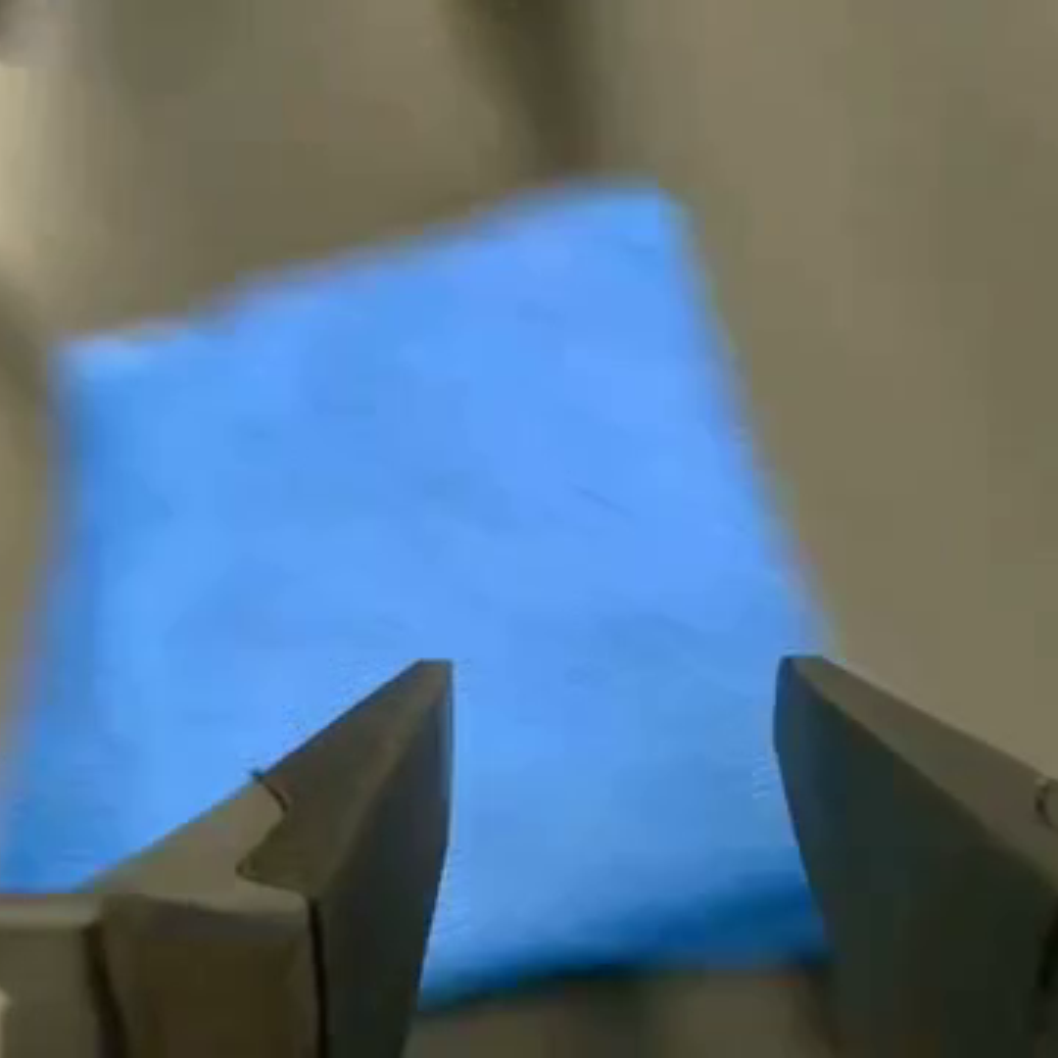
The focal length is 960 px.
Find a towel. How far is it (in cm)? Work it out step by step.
Location: (401, 559)
Edges: (30, 654), (791, 560)
Size in the image = √((791 - 30)² + (654 - 560)²) = 767 px
True size ≈ 15.8 cm
Depth = focal length × true size / size in the image = 960 × 15.8 / 767 = 19.8 cm
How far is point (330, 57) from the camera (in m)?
0.30
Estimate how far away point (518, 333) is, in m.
0.21
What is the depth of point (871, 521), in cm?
17.6
